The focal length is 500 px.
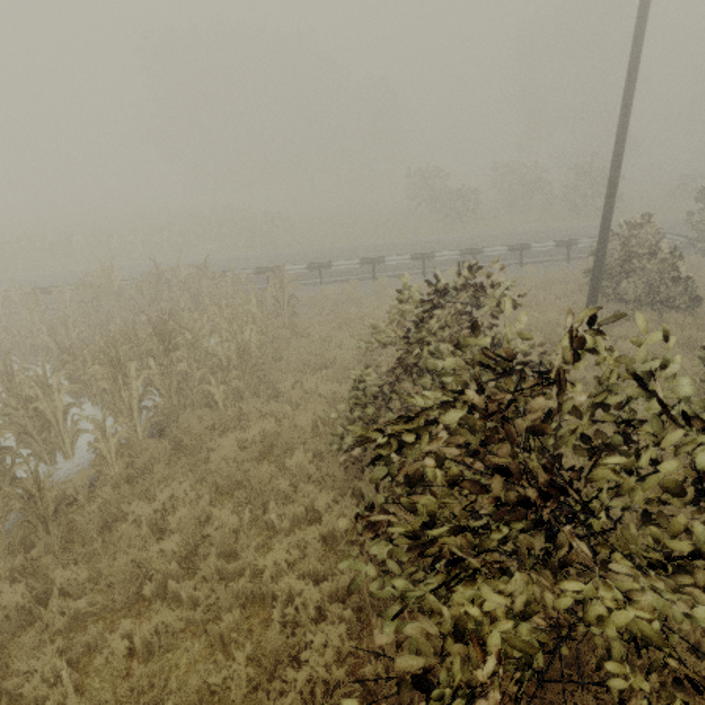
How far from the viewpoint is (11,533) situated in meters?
6.54

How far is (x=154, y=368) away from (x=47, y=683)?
5.08 m

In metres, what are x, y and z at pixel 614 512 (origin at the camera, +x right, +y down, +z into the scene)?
(3.37, 2.05, 6.58)

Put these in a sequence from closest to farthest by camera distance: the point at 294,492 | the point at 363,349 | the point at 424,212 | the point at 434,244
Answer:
the point at 294,492 → the point at 363,349 → the point at 434,244 → the point at 424,212

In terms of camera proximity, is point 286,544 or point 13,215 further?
point 13,215

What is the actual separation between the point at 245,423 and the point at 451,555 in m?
6.35

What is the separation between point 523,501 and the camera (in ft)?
10.3

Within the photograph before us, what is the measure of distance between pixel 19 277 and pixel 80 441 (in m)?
17.2

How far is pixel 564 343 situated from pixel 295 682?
161 inches

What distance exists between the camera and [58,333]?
13352 mm

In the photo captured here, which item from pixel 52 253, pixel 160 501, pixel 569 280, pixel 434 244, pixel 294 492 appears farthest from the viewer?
pixel 52 253

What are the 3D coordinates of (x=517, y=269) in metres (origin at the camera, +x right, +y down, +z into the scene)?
(6.56, -3.35, 20.05)

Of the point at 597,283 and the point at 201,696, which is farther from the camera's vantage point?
the point at 597,283

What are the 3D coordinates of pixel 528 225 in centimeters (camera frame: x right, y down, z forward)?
(1051, -765, 3001)

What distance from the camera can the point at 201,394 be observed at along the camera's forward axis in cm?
1021

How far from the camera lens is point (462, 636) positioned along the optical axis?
268 centimetres

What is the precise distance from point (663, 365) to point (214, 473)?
259 inches

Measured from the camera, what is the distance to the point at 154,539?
21.2ft

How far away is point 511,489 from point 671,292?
1235cm

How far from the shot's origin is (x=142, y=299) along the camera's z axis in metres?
15.3

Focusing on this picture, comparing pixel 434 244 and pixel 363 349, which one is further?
pixel 434 244
